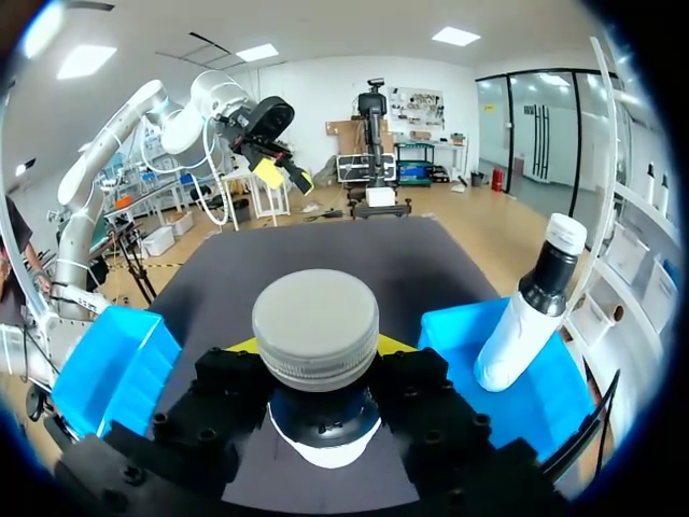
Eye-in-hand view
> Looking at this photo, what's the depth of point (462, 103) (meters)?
3.203 meters
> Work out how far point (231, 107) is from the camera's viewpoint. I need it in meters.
0.308 meters
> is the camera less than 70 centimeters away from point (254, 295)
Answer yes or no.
yes
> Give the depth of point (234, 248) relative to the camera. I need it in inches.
21.4 inches
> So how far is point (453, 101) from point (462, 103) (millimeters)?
201 millimeters
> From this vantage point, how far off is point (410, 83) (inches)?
123.1 inches
